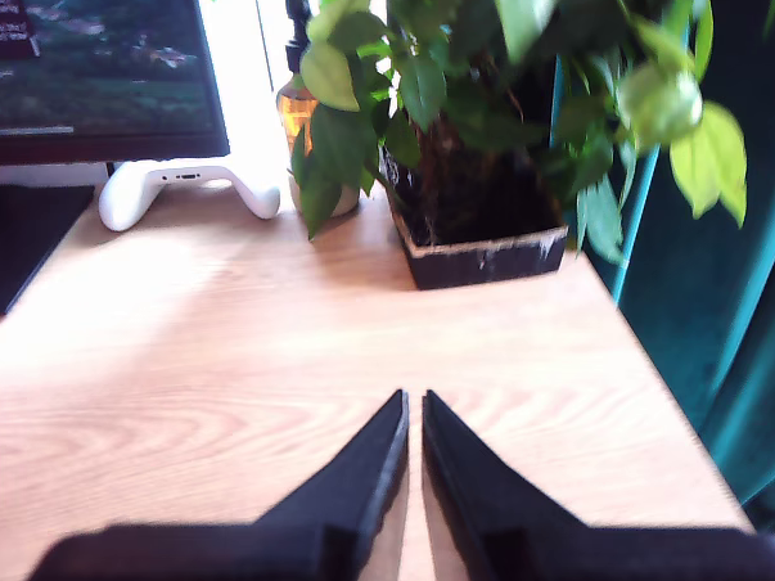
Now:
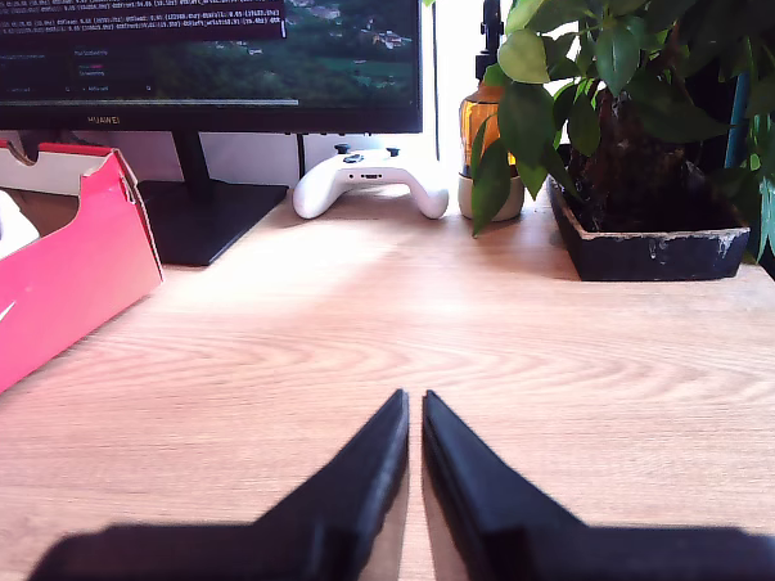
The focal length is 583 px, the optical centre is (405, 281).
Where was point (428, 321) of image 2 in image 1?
[264, 366]
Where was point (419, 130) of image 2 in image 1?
[226, 152]
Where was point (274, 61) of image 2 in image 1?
[31, 83]
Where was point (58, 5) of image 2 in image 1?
out of view
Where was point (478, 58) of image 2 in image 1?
[288, 49]
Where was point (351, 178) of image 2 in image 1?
[165, 179]
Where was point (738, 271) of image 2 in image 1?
[560, 264]
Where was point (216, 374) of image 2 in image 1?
[26, 476]
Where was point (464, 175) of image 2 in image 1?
[292, 173]
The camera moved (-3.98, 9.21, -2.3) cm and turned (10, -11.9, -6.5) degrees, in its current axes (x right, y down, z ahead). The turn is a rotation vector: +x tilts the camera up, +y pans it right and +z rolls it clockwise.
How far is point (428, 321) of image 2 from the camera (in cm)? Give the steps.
In image 1: (264, 366)
Lens distortion: small
Without the rotation = (264, 366) rotated by (-10, 11.9, 6.5) degrees = (370, 459)
Disparity in y = 459 - 321 = 138 px
Pixels from centre = 459 - 281 = 178 px
Depth = (focal length * move down - pixels from centre * move ahead) / disparity = (583 * 9.21 - 178 * (-2.3)) / 138 = (5369.43 - (-409.4)) / 138 = 5778.83 / 138 = 41.9 cm
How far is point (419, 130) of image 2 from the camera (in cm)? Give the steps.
In image 1: (226, 152)
Lens distortion: small
Without the rotation = (226, 152) rotated by (-10, 11.9, 6.5) degrees = (364, 247)
Disparity in y = 247 - 130 = 117 px
Pixels from centre = 247 - 281 = -34 px
Depth = (focal length * move down - pixels from centre * move ahead) / disparity = (583 * 9.21 - (-34) * (-2.3)) / 117 = (5369.43 - 78.2) / 117 = 5291.23 / 117 = 45.2 cm
